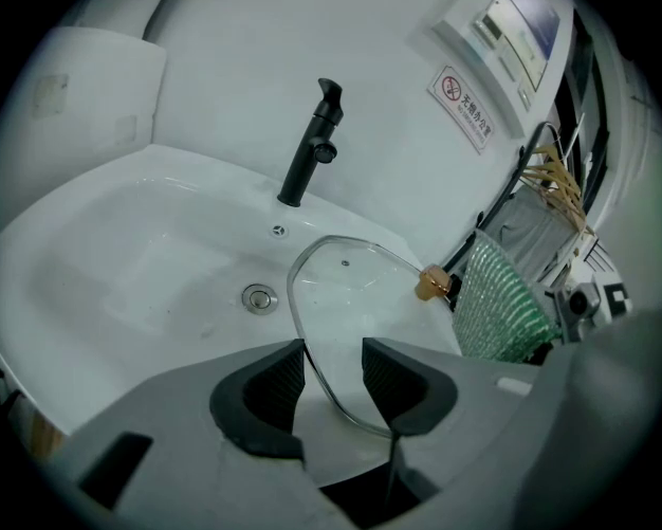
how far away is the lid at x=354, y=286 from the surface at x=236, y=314 ~0.249 m
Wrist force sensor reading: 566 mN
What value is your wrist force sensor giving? 566 mN
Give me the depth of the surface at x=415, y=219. ~0.447 m
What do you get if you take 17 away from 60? Taking 17 away from 60 leaves 43.
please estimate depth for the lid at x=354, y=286 ~0.364 m
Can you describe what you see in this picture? My gripper is over a white sink with a black faucet, with a clear, metal-rimmed lid in the basin and clothes hangers and a green patterned item off to the right.
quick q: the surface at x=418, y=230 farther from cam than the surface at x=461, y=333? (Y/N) Y
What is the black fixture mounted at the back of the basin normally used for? It is normally used to turn water on and off and let it run into the basin.
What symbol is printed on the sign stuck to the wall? A red no-smoking symbol
